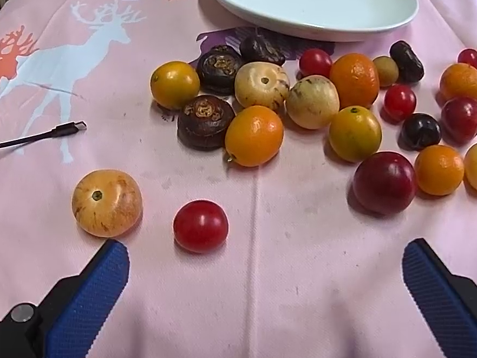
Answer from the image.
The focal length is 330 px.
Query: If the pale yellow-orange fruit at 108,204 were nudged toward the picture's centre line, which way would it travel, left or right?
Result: right
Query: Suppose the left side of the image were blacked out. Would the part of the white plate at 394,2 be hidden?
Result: no
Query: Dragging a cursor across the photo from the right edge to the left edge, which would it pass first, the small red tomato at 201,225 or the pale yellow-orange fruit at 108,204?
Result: the small red tomato
